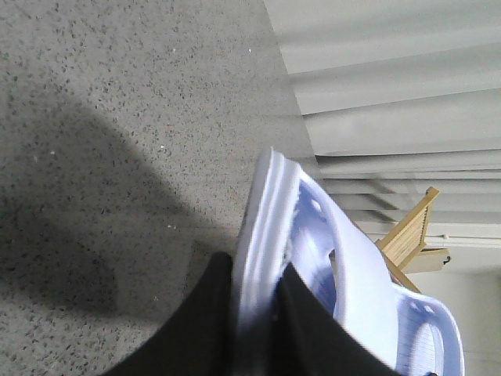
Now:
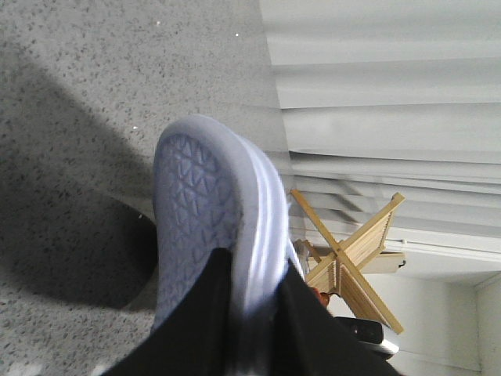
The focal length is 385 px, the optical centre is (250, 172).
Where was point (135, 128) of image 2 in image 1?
[162, 147]
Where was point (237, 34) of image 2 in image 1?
[250, 50]
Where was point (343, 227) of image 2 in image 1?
[379, 227]
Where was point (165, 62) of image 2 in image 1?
[184, 84]
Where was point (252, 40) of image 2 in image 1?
[265, 53]
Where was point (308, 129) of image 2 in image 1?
[331, 132]
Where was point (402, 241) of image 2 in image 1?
[444, 236]
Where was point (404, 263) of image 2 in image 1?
[448, 259]
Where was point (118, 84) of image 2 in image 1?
[143, 109]
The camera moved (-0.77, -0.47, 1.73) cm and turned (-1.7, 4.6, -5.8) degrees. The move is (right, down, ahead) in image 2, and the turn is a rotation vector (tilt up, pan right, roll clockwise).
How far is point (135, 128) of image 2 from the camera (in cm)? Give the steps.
In image 1: (162, 147)
Lens distortion: small
Corrected for the turn = (162, 147) rotated by (1.7, -4.6, 5.8) degrees = (132, 124)
Disparity in y = 124 − 128 = -4 px, too small to triangulate
Estimated depth ≈ 26.7 cm
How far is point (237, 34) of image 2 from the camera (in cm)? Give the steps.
In image 1: (250, 50)
Lens distortion: small
Corrected for the turn = (250, 50) rotated by (1.7, -4.6, 5.8) degrees = (232, 36)
Disparity in x = 232 − 237 = -5 px, too small to triangulate
Estimated depth ≈ 45.9 cm
